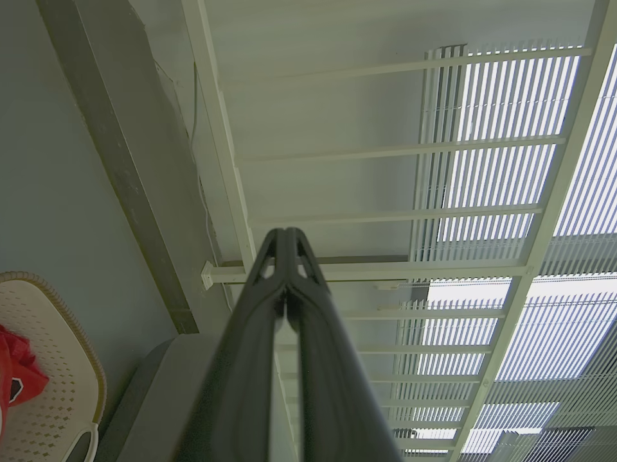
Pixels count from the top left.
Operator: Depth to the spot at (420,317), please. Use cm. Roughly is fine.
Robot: ~117 cm
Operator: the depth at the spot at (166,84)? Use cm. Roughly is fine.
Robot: ~82 cm
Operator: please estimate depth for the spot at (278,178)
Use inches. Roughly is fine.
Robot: ~42 in
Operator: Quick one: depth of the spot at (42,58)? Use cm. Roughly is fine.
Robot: ~49 cm
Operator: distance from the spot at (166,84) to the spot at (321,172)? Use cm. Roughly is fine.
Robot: ~54 cm
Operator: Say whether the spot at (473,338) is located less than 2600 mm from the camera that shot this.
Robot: Yes
